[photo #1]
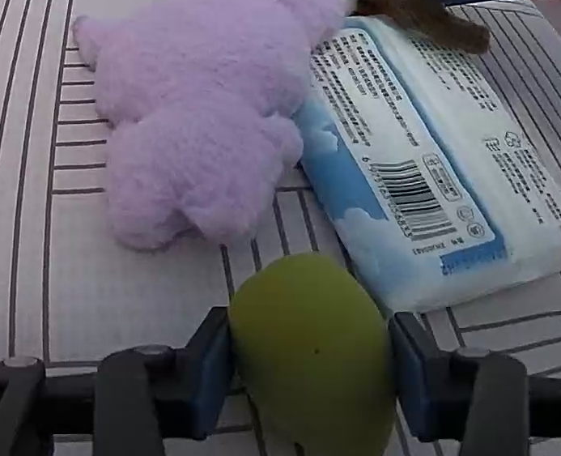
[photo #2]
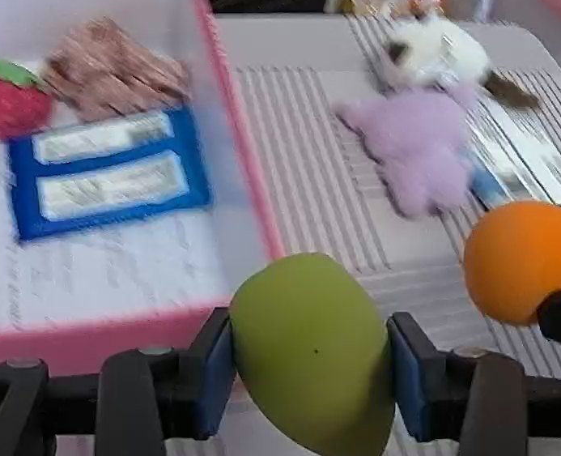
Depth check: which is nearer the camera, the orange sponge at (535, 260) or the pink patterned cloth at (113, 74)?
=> the orange sponge
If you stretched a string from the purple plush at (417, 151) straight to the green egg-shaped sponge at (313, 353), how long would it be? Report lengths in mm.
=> about 308 millimeters
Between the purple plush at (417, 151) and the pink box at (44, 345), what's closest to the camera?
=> the pink box
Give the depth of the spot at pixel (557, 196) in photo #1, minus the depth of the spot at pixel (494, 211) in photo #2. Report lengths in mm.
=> 32 millimeters
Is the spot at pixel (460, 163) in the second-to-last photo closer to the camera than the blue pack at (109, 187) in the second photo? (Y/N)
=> Y
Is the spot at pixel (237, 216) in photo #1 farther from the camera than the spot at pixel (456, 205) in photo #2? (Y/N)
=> N
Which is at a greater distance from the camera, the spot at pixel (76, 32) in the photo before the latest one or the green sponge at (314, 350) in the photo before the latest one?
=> the spot at pixel (76, 32) in the photo before the latest one
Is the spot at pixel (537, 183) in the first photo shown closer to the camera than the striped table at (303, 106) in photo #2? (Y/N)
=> Y
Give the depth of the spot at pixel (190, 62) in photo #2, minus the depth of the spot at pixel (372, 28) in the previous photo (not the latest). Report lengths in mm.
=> 133 millimeters
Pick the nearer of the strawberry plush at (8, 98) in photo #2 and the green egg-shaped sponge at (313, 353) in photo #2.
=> the green egg-shaped sponge
